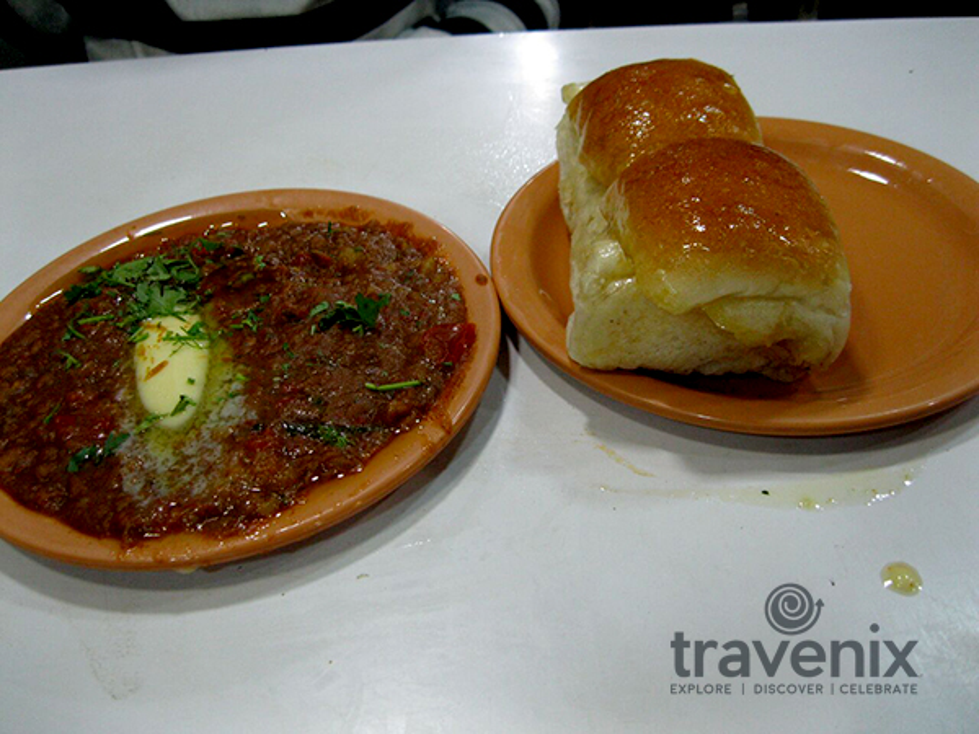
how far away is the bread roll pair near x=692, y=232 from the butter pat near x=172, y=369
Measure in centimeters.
Somewhere around 17.3 centimeters.

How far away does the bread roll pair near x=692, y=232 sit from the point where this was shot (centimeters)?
26.0 centimeters, roughly.

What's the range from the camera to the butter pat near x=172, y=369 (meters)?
Maybe 0.296 meters.

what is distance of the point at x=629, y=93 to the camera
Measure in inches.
Close to 12.2 inches.

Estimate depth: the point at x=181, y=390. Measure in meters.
Somewhere near 0.292 meters.

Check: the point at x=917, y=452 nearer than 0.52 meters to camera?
yes

